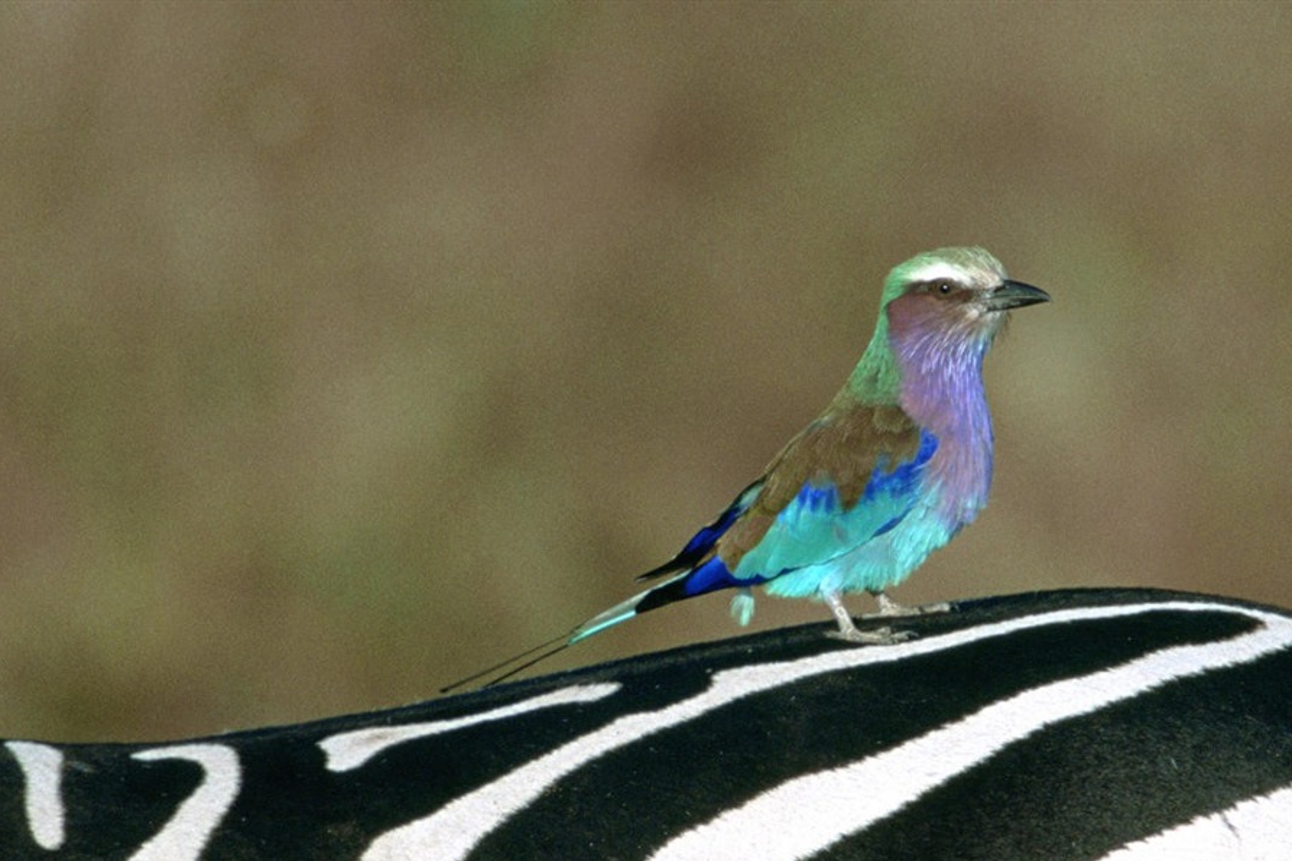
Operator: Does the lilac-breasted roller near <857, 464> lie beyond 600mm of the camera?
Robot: yes
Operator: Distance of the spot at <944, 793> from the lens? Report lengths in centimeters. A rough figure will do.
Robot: 117cm
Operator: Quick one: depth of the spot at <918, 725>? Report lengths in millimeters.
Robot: 1195mm
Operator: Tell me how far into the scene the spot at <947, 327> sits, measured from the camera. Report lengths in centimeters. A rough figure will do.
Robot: 142cm
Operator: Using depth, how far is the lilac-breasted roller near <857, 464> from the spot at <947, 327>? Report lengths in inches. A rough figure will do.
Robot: 3in
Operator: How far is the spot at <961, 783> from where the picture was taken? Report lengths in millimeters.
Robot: 1172mm
